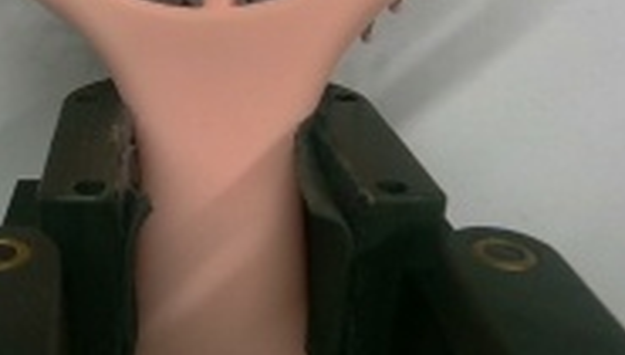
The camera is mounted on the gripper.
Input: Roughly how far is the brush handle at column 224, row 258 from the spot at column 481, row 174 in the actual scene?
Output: 5.4 cm.
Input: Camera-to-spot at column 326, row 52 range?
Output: 8.1 cm.
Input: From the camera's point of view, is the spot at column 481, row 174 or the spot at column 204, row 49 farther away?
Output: The spot at column 481, row 174.
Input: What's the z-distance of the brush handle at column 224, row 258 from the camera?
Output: 7.9 cm.
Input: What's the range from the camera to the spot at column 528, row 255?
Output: 7.2 cm.
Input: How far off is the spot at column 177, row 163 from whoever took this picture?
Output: 7.9 cm.
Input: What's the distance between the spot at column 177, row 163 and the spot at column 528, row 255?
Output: 3.6 cm.
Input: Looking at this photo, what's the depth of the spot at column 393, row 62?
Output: 11.9 cm.
